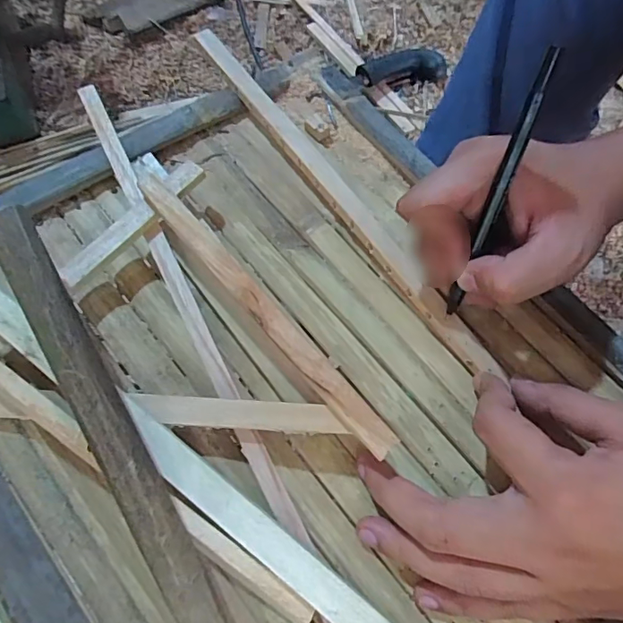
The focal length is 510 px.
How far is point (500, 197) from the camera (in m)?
0.249
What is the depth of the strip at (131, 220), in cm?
28.7
